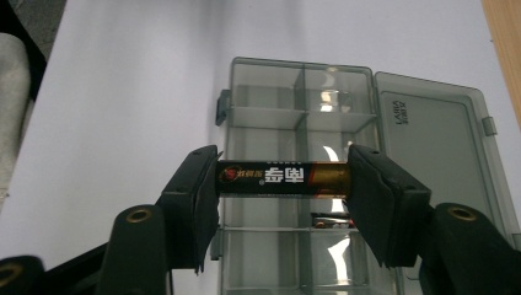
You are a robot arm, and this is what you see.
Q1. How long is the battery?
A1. Roughly 4.2 cm.

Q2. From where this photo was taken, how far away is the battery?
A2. Roughly 8.3 cm.

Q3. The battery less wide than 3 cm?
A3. Yes.

